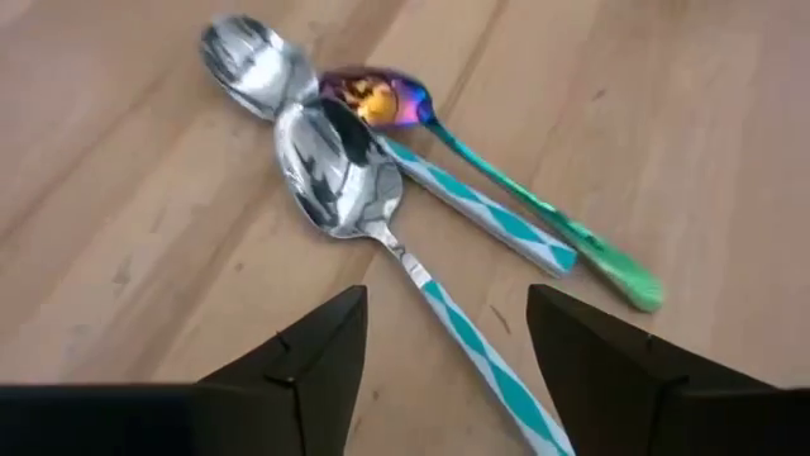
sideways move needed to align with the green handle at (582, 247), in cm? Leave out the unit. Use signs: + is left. -6.2
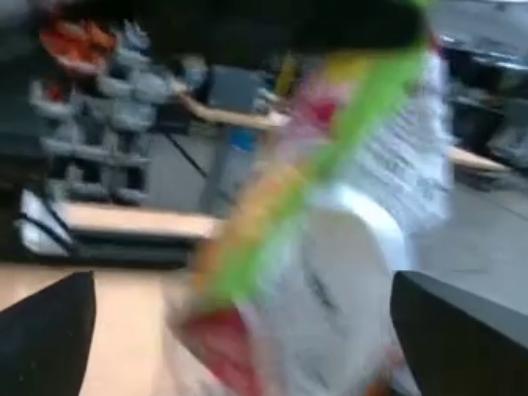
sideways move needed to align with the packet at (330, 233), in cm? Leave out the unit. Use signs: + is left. -2.4
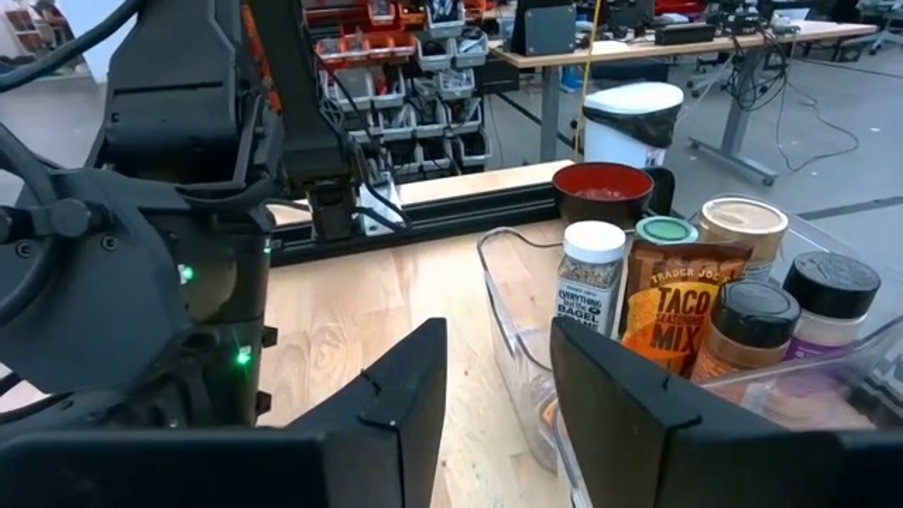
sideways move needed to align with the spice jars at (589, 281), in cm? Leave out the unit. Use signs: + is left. -9.1
